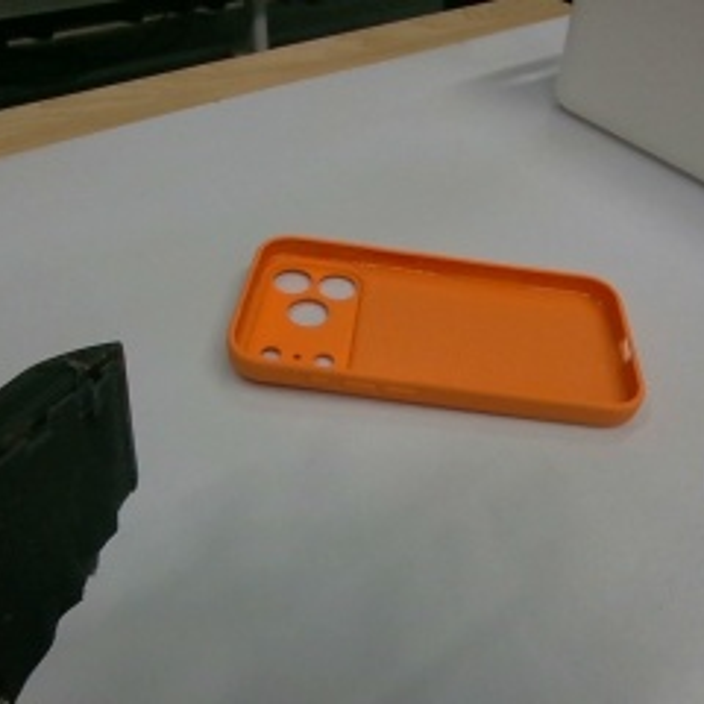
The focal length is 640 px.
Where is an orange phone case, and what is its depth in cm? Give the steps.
Location: (365, 321)
Edge pixels: (239, 304), (635, 356)
Apparent span = √((635 − 239)² + (356 − 304)²) = 399 px
Real span ≈ 15.5 cm
Distance from the camera = focal length × real span / apparent span = 640 × 15.5 / 399 = 24.9 cm
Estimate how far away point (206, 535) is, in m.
0.193
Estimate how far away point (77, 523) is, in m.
0.077
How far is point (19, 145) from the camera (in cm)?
37.4
